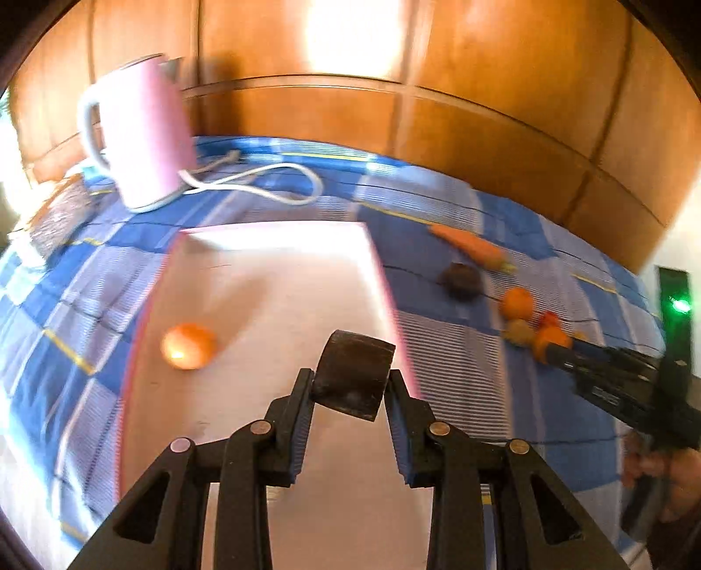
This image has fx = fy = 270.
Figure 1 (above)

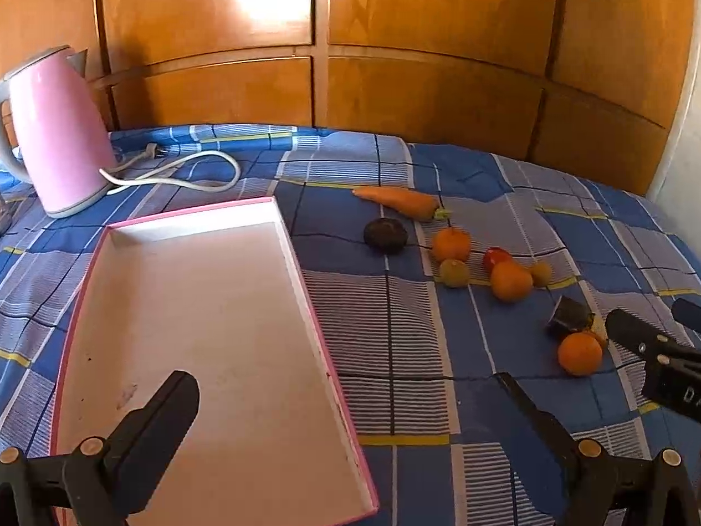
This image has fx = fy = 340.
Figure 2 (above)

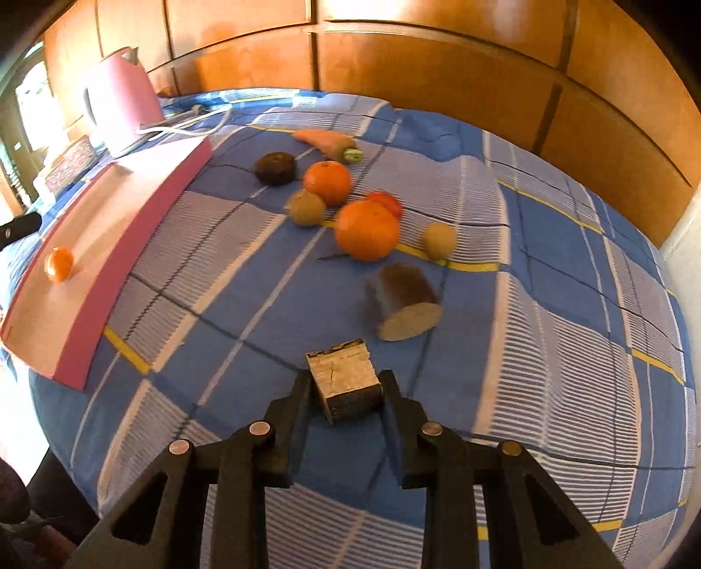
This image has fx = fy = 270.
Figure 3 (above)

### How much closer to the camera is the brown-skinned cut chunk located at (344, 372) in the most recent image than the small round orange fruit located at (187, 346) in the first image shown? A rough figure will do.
5 cm

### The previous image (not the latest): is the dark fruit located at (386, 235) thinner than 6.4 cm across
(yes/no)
yes

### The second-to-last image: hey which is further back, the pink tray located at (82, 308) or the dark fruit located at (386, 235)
the dark fruit

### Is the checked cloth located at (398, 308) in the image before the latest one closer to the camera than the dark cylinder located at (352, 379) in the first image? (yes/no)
no

